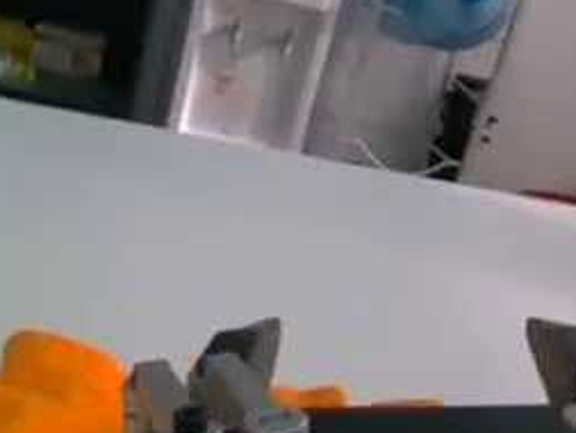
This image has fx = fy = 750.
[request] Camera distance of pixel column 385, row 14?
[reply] 5 ft.
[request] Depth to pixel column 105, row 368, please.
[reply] 1 ft.
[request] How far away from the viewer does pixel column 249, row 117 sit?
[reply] 5 ft.
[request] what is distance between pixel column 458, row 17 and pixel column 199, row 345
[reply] 4 ft.
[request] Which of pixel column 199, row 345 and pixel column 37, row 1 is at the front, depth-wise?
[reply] Pixel column 199, row 345.
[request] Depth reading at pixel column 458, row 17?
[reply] 5 ft.
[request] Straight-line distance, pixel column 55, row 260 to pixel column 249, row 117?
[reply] 4 ft.
